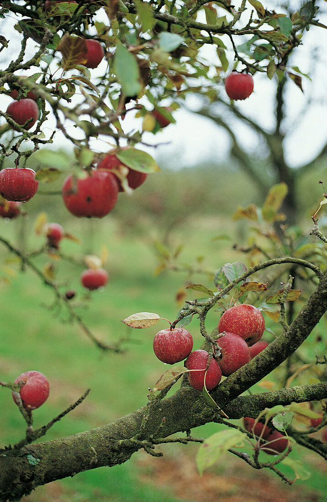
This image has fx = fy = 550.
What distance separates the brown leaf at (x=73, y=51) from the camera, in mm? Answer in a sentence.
In camera coordinates, the brown leaf at (x=73, y=51) has a depth of 795 millimeters.
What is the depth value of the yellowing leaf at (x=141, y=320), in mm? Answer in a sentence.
The yellowing leaf at (x=141, y=320) appears at a camera distance of 881 millimeters.
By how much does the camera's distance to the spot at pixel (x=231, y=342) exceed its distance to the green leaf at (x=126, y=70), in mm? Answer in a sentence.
In this image, the spot at pixel (x=231, y=342) is behind the green leaf at (x=126, y=70) by roughly 233 millimeters.
